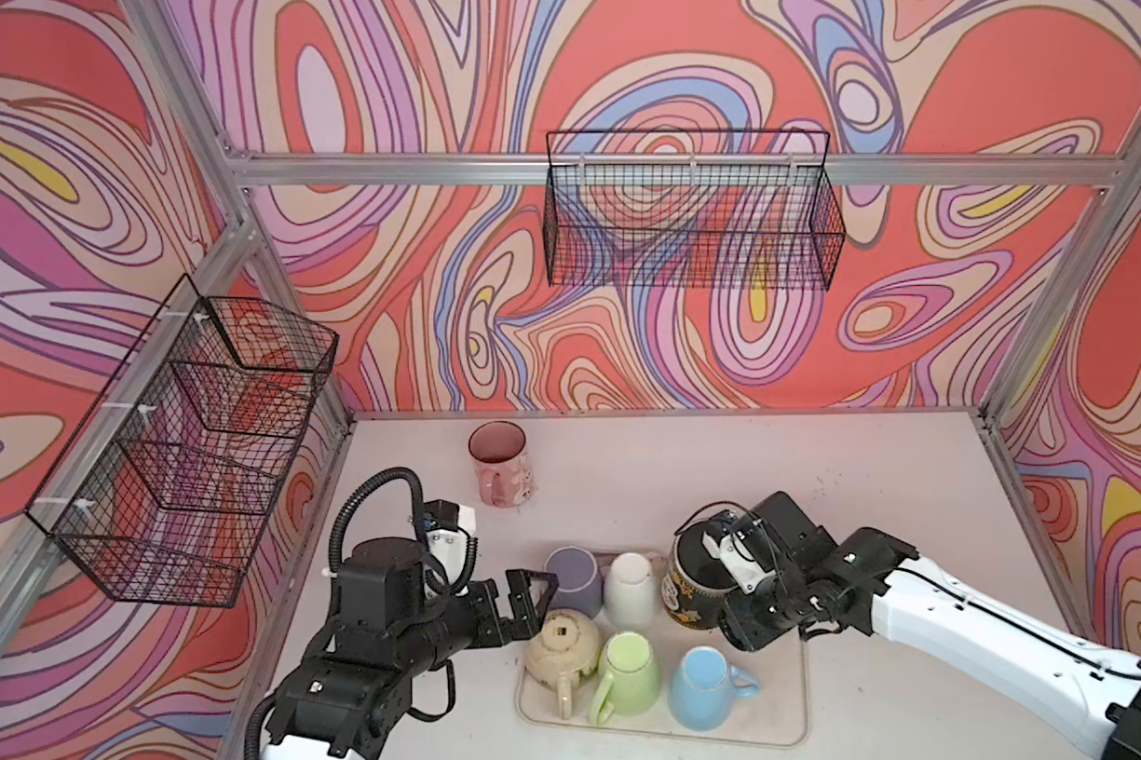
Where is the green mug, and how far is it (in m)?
(629, 681), 0.825 m
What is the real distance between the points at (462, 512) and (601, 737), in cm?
37.6
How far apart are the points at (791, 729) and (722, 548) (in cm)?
29.1
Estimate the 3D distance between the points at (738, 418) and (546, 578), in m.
0.650
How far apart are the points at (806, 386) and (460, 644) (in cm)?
82.8
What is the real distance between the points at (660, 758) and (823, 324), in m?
0.725
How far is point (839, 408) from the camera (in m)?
1.274
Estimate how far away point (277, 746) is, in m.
0.478
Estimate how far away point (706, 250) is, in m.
1.034
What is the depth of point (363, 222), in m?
0.988
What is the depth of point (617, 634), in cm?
84.8
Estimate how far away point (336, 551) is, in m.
0.532
